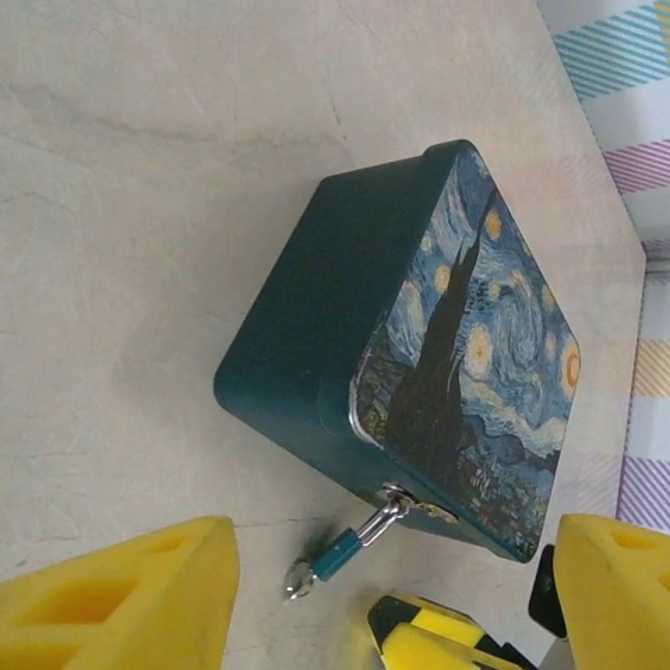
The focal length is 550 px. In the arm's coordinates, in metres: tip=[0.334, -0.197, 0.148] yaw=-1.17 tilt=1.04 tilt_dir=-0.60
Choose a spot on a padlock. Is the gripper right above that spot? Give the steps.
Padlock: pixel (335, 553)
Where the gripper would land: (47, 461)
Error right in the image ≈ 0.110 m
Error up in the image ≈ -0.056 m
Image right, in the arm's axes = (cos(yaw), sin(yaw)) = (cos(-1.17), sin(-1.17)) = (0.390, -0.921)
Image up, in the arm's axes = (-sin(yaw), cos(yaw)) = (0.921, 0.390)
Move = error right * image right + error up * image up = 0.110 * (0.390, -0.921) + (-0.056) * (0.921, 0.390) = (-0.009, -0.123) m
Goal = tip + move = (0.334, -0.197) + (-0.009, -0.123) = (0.325, -0.320) m
Distance to move = sqrt((-0.009)^2 + (-0.123)^2) = 0.123 m
Lined up (within 0.02 m)? 0.123 >= 0.02, so no
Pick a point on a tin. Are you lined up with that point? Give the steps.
Tin: pixel (330, 321)
Where the gripper would land: (47, 461)
Error right in the image ≈ 0.066 m
Error up in the image ≈ 0.043 m
Image right, in the arm's axes = (cos(yaw), sin(yaw)) = (cos(-1.17), sin(-1.17)) = (0.390, -0.921)
Image up, in the arm's axes = (-sin(yaw), cos(yaw)) = (0.921, 0.390)
Move = error right * image right + error up * image up = 0.066 * (0.390, -0.921) + 0.043 * (0.921, 0.390) = (0.065, -0.044) m
Goal = tip + move = (0.334, -0.197) + (0.065, -0.044) = (0.399, -0.241) m
Distance to move = sqrt(0.065^2 + (-0.044)^2) = 0.078 m
Lined up (within 0.02 m)? 0.078 >= 0.02, so no
